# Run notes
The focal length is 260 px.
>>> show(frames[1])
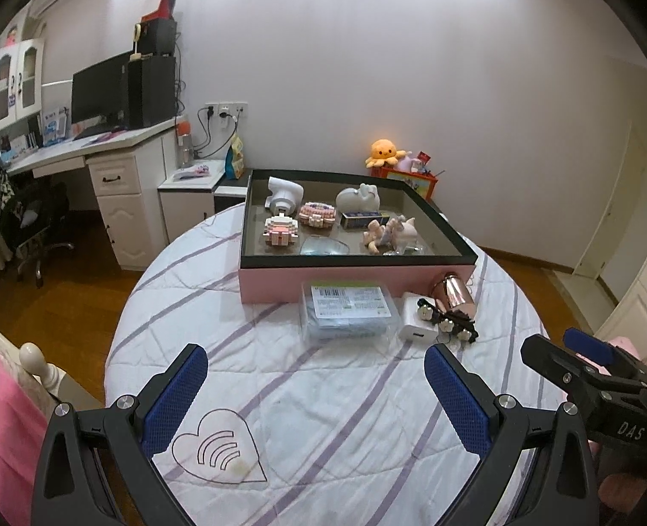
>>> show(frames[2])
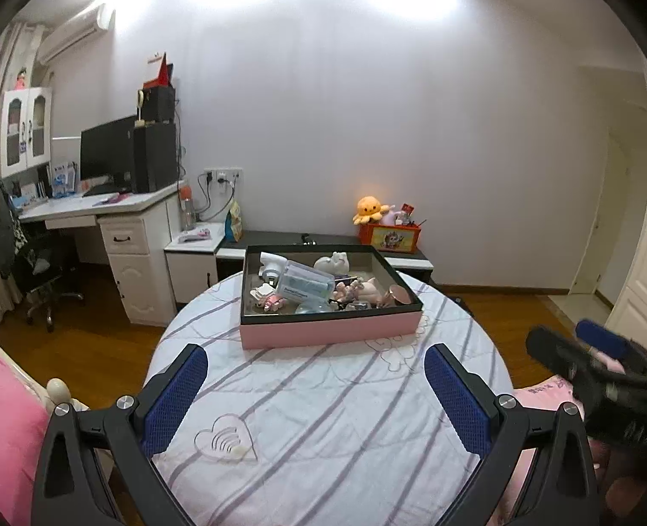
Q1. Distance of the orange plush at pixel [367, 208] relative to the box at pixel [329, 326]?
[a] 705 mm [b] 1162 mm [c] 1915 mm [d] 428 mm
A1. b

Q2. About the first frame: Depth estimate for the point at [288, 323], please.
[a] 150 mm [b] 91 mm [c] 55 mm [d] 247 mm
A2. d

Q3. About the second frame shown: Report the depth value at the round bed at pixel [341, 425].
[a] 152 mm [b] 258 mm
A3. b

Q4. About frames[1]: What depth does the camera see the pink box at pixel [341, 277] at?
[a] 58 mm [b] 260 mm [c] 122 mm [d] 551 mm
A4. b

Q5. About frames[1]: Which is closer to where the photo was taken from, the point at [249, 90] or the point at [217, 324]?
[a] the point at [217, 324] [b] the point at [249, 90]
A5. a

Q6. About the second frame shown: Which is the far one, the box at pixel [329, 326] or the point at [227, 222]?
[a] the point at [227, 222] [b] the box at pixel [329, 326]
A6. a

